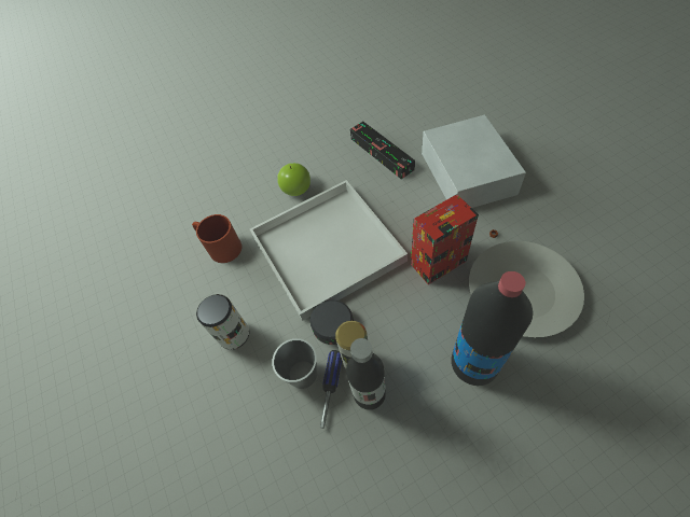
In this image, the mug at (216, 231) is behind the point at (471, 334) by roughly 361 millimetres.
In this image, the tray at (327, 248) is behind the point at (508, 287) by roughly 433 millimetres.
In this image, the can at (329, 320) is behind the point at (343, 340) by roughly 131 millimetres.
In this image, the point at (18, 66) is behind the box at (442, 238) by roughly 751 millimetres.
